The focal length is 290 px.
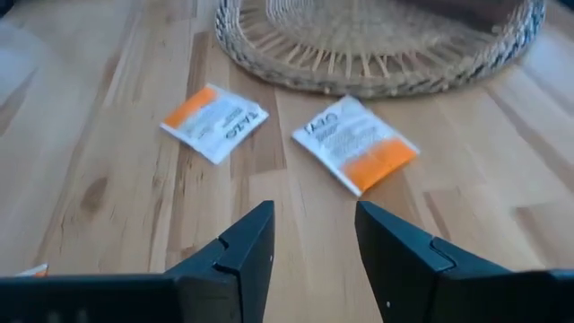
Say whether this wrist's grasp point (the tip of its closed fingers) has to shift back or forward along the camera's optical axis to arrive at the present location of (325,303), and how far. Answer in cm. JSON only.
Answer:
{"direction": "forward", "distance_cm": 5.3}

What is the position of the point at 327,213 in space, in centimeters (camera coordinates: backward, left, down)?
(-19.5, -2.4, 3.4)

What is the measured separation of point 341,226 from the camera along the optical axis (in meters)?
0.188

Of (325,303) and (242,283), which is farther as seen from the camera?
(325,303)

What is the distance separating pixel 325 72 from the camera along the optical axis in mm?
278

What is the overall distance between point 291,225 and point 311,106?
11.4 cm

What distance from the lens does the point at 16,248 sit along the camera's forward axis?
20.4 cm

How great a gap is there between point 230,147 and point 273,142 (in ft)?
0.115

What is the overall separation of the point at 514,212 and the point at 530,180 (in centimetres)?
2.9

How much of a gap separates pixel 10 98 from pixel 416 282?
0.431 metres

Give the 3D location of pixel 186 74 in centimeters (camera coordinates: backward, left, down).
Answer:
(-30.8, 11.2, -9.4)

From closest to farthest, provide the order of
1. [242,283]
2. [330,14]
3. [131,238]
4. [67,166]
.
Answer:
1. [242,283]
2. [131,238]
3. [67,166]
4. [330,14]

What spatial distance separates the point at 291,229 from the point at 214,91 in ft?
0.531

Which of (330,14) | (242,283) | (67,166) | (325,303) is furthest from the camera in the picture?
(330,14)

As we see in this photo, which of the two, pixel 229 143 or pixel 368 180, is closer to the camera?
pixel 368 180

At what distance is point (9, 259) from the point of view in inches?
7.84

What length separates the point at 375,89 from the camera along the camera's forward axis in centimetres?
25.4

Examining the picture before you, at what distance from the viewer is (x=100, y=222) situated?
8.25 inches

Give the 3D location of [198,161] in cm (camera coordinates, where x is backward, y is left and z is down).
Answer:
(-23.4, 7.5, -0.2)

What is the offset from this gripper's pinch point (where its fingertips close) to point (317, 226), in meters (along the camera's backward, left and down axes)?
(-0.081, -0.006, 0.023)

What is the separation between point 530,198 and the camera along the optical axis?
185 millimetres

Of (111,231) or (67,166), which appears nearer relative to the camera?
(111,231)

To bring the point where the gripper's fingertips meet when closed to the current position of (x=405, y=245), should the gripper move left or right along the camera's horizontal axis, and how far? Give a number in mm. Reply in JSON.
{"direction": "right", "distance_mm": 17}

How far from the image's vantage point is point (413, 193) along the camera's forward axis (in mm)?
197

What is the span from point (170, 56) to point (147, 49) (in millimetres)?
40

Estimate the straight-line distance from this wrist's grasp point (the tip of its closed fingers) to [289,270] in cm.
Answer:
8.2

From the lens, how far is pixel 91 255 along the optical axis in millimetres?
195
